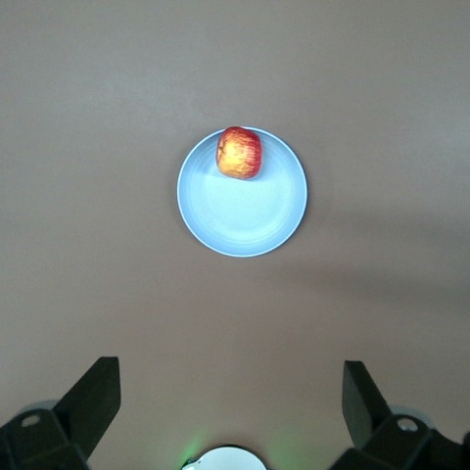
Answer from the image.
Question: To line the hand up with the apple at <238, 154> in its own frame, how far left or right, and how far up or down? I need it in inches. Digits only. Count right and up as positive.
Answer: -0.6, 5.9

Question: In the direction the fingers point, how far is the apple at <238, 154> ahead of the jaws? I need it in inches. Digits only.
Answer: 15.2

